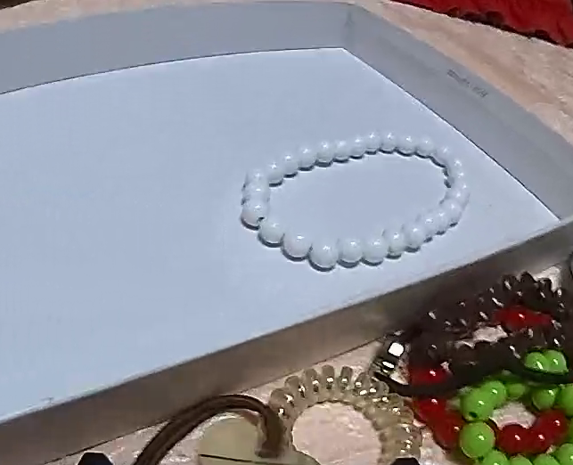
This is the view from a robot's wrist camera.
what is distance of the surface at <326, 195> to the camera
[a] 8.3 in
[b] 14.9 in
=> a
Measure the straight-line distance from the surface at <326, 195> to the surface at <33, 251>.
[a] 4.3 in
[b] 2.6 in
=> a
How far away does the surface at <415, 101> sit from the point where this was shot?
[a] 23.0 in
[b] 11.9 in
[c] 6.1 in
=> b
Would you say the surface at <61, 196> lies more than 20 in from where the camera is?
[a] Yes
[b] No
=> b
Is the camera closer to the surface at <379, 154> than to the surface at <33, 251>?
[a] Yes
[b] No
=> b
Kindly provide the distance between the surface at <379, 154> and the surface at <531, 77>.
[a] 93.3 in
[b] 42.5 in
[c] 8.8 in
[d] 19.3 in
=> c
